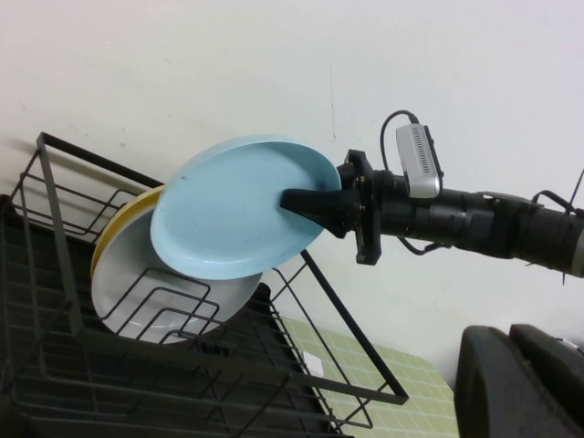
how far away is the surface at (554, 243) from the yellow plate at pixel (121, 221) roughly 16.6 inches
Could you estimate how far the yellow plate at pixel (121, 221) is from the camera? roughly 22.0 inches
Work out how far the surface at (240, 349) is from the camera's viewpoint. roughly 28.5 inches
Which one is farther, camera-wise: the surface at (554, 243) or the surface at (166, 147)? the surface at (166, 147)
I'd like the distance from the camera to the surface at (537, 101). roughly 35.4 inches
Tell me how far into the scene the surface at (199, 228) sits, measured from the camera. roughly 21.7 inches
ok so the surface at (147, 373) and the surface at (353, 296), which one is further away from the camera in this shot the surface at (353, 296)
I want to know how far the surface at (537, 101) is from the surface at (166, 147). roughly 23.5 inches
